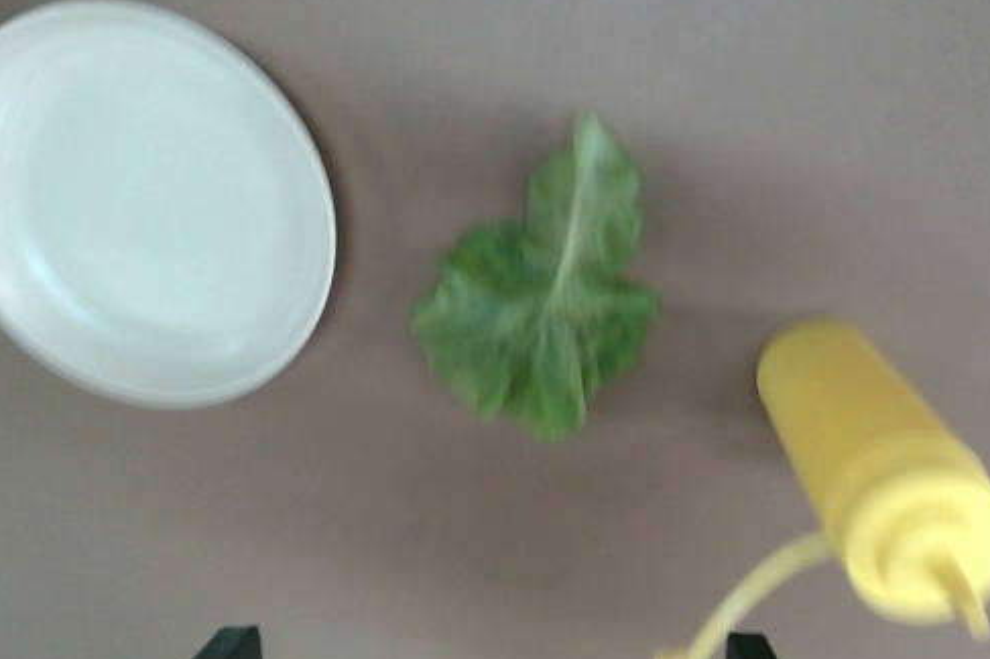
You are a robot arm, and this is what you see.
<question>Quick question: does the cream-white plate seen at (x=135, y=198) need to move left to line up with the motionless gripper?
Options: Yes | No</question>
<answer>No</answer>
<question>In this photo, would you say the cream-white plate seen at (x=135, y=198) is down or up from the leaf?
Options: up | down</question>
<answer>up</answer>
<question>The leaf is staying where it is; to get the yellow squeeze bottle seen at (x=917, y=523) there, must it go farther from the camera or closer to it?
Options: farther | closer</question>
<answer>farther</answer>
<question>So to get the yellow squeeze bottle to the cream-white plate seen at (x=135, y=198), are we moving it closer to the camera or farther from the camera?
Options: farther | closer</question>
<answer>farther</answer>
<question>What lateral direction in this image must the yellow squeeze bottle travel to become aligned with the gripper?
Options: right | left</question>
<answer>left</answer>
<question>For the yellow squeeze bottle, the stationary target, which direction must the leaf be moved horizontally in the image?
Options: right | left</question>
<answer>right</answer>
